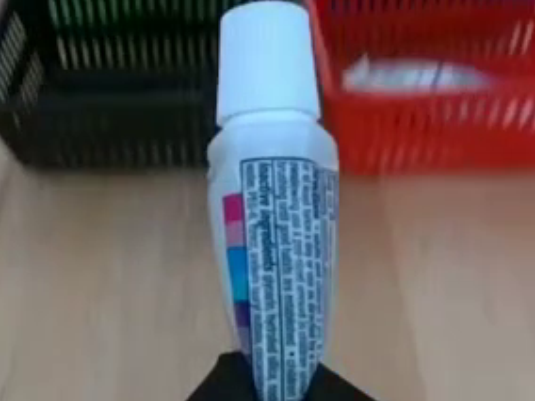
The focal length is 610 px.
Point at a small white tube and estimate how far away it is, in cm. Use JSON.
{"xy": [272, 151], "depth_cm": 9.5}
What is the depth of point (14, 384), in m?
0.24
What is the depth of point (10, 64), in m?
0.31
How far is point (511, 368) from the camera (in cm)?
23.3
